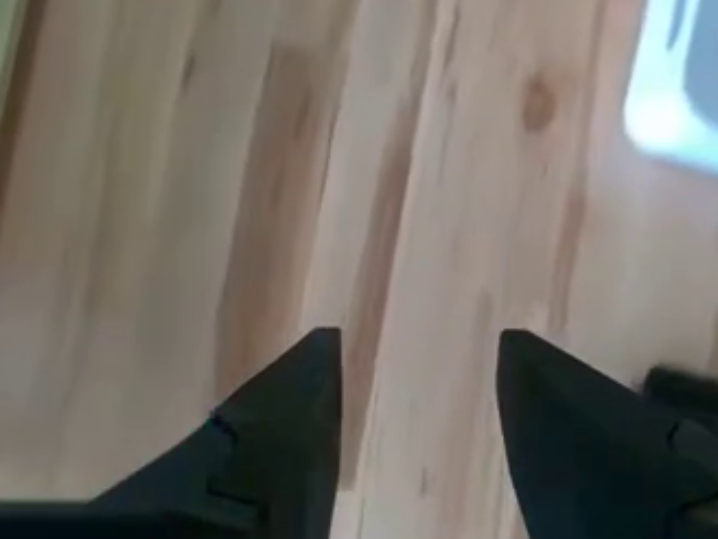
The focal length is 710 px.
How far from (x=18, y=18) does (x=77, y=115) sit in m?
0.056

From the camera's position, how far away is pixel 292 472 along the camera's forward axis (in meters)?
0.065

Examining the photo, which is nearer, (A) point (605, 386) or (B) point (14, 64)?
(A) point (605, 386)

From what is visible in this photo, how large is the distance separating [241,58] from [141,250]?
118mm

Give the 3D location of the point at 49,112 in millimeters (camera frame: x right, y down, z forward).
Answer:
(-167, -85, 380)

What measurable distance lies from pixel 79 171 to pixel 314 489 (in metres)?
0.344

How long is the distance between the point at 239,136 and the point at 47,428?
0.184 meters

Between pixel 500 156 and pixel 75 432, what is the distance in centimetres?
27.2

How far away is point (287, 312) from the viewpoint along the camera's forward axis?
0.383 metres

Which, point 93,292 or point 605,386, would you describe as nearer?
point 605,386

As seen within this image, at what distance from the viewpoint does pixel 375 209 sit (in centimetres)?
38.7

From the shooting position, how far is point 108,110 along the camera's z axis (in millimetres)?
382

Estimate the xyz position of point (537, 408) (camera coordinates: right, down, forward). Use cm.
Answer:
(2.2, 1.7, 8.8)

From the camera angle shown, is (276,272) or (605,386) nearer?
(605,386)

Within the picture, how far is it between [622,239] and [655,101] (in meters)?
0.081

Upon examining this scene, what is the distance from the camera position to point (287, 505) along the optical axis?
0.064 metres

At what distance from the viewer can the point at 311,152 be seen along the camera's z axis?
1.268 ft

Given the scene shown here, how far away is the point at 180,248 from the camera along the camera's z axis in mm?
382

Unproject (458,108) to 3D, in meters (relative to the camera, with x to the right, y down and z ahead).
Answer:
(0.056, -0.090, 0.391)

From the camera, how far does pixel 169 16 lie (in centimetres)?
38.5

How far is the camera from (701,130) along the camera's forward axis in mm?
328
